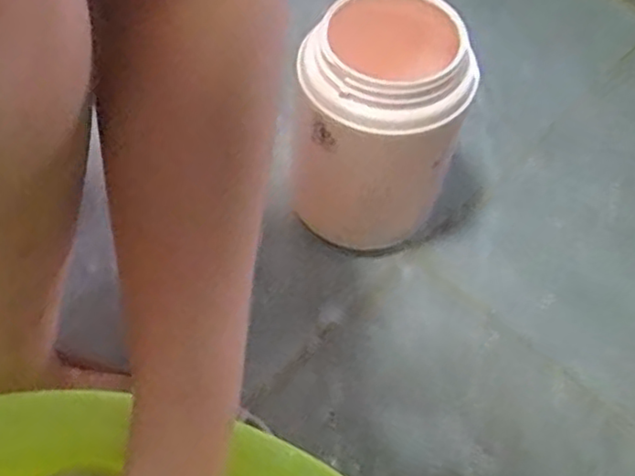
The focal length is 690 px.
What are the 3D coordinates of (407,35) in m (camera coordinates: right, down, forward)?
(0.063, -0.145, 0.505)

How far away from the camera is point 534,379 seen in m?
0.555

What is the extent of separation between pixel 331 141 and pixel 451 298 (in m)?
0.182

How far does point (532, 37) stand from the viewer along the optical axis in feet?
2.535

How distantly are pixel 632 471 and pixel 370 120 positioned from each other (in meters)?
0.313

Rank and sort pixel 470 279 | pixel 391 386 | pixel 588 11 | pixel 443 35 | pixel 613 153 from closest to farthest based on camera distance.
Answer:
1. pixel 443 35
2. pixel 391 386
3. pixel 470 279
4. pixel 613 153
5. pixel 588 11

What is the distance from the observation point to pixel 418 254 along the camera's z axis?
1.966ft

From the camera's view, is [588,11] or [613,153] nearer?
[613,153]

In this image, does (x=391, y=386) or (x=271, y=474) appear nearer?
(x=271, y=474)

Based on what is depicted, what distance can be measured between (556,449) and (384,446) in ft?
0.405

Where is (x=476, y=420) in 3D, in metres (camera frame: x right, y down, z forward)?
(0.116, 0.136, 0.528)

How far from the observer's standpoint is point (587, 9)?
2.561ft

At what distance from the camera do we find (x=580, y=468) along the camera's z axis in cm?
52.0

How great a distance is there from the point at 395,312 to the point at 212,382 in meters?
0.311

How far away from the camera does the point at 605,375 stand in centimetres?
55.9

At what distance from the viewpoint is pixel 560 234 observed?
0.641 metres

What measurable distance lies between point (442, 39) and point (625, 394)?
0.980 ft

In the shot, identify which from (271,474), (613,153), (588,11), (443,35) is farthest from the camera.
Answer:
(588,11)

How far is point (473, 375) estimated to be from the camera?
1.808 ft

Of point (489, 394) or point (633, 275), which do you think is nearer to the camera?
point (489, 394)

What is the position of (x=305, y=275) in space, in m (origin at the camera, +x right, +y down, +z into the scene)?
(-0.011, 0.031, 0.576)

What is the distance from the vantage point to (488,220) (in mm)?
648

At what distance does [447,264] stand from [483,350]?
7.9 cm
